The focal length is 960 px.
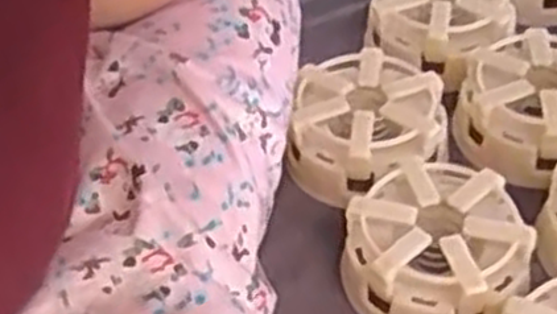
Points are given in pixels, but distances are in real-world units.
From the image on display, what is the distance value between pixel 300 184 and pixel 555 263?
0.340 ft

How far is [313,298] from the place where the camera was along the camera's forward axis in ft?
1.159

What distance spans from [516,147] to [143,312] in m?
0.181

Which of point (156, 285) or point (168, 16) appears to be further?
point (168, 16)

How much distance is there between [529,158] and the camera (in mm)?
386

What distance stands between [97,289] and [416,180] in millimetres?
135

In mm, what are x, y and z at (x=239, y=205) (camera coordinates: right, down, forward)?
(-13, 16, 326)

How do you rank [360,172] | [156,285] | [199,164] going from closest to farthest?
[156,285]
[199,164]
[360,172]

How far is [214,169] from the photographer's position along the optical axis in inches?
12.70

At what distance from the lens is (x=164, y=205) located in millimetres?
295

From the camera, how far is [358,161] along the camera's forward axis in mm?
375

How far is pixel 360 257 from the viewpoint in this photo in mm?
347

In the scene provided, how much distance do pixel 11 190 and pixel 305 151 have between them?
16.6 centimetres

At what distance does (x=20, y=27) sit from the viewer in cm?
23.9

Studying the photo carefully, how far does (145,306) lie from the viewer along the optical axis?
276 mm

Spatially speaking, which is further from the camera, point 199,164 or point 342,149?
point 342,149

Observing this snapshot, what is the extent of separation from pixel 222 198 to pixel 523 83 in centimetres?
14.4

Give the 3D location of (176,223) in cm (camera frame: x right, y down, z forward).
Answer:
(-3.2, 2.1, 29.5)

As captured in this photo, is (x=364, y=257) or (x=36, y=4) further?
(x=364, y=257)

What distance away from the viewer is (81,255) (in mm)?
280

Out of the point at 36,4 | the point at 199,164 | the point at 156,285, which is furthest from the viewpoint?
the point at 199,164

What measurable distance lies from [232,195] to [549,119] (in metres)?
0.135

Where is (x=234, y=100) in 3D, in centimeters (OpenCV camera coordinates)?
(-1.5, -2.0, 33.6)
